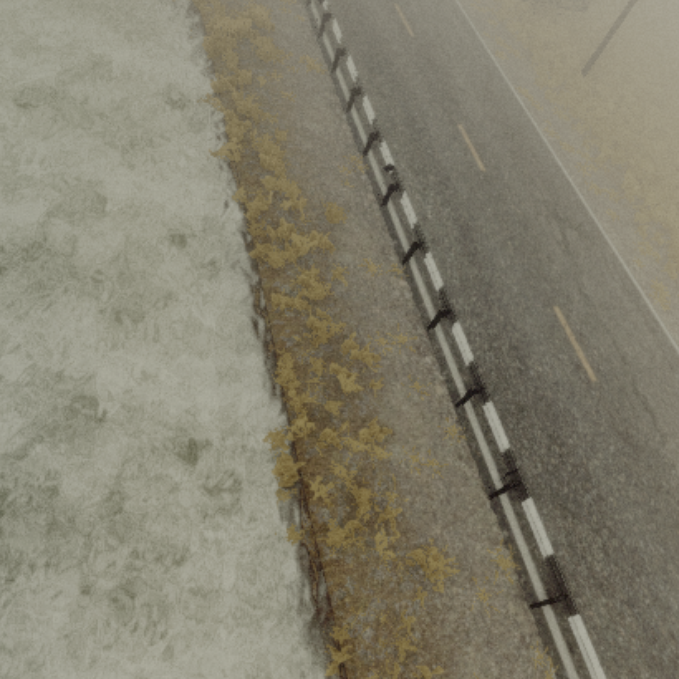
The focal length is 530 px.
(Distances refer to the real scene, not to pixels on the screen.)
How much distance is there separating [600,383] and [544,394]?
1766 millimetres

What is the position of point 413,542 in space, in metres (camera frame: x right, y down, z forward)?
(1.40, 3.67, 9.82)

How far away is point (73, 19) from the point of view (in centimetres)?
1622

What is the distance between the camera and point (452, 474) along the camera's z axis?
420 inches

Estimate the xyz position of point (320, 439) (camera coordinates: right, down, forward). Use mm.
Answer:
(-306, 1900, 10484)

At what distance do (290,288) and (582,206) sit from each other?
1054cm

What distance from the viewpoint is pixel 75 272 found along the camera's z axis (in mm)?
11839

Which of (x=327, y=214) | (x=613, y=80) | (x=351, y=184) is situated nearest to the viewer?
(x=327, y=214)

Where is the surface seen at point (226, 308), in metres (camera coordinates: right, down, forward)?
(-2.43, -0.72, 12.08)

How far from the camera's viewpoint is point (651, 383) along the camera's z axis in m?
12.9

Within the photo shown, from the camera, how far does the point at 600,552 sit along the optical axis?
10.2 meters

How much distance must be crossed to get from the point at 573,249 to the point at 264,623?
12.5 meters

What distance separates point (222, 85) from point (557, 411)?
12.8 m

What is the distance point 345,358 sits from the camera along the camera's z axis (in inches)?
454

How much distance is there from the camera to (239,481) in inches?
405

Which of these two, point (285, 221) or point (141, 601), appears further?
point (285, 221)

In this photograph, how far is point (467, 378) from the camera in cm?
1178

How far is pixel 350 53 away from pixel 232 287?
34.5 feet

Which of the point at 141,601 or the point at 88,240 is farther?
the point at 88,240

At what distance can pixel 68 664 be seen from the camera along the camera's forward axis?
8481mm

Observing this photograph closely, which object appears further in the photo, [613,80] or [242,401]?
[613,80]

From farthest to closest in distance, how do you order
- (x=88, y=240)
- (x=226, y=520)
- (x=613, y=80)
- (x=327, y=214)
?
(x=613, y=80)
(x=327, y=214)
(x=88, y=240)
(x=226, y=520)

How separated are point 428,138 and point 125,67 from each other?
9034 mm
